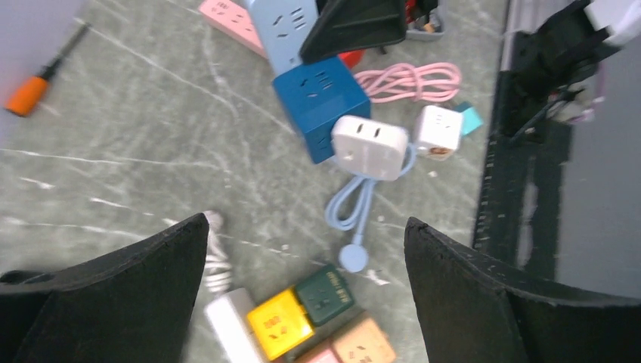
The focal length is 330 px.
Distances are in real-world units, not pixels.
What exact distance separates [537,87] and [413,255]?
1.631ft

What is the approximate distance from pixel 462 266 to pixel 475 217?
1.428 feet

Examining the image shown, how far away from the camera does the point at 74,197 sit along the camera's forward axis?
0.464 m

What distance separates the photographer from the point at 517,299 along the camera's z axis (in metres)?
0.063

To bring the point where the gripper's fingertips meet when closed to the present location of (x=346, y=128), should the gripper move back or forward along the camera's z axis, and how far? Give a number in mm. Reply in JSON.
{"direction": "forward", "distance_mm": 85}

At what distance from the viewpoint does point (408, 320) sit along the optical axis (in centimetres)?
43.9

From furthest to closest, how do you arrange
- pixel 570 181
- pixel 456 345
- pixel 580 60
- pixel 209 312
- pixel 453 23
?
pixel 453 23 → pixel 570 181 → pixel 580 60 → pixel 209 312 → pixel 456 345

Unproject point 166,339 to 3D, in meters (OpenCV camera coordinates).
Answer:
(-0.051, 0.052, 0.107)

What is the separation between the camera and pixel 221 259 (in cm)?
40.5

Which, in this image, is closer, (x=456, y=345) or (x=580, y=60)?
(x=456, y=345)

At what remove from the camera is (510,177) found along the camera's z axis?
495 millimetres

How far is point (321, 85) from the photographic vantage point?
0.251 m

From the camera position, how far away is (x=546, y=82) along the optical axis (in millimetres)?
478

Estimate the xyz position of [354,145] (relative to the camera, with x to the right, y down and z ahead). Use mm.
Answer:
(26, -28, 241)

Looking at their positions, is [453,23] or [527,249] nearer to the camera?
[527,249]

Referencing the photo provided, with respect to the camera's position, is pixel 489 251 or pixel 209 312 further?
pixel 489 251

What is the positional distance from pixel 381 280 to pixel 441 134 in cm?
21.8

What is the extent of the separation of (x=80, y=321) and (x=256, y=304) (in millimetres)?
392

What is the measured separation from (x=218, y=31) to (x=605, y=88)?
2.155 feet

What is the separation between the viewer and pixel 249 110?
0.510 metres

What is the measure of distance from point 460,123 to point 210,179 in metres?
0.366

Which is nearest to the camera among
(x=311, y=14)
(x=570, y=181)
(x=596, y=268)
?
(x=311, y=14)

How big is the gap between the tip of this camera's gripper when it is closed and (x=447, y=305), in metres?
0.071

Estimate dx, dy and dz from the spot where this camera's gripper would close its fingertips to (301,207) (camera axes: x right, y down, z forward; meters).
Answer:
(-0.021, 0.017, 0.324)

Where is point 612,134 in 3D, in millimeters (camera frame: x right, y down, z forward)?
(471, -78, 518)

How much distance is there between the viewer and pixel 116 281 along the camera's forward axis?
0.081 meters

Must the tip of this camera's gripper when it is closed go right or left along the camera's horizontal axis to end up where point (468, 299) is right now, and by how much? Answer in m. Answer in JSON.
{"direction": "right", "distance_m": 0.044}
